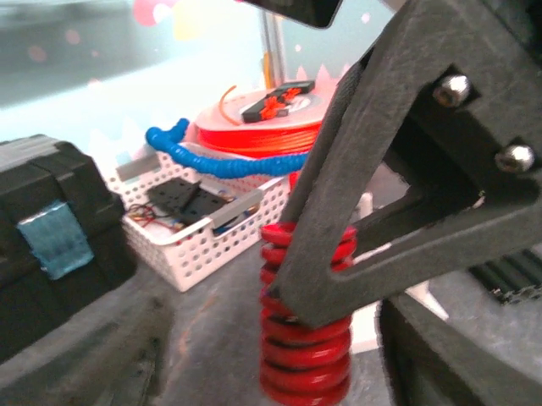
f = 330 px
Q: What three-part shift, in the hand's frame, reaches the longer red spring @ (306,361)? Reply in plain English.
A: That's 0.8 cm right, 0.5 cm down and 0.9 cm back.
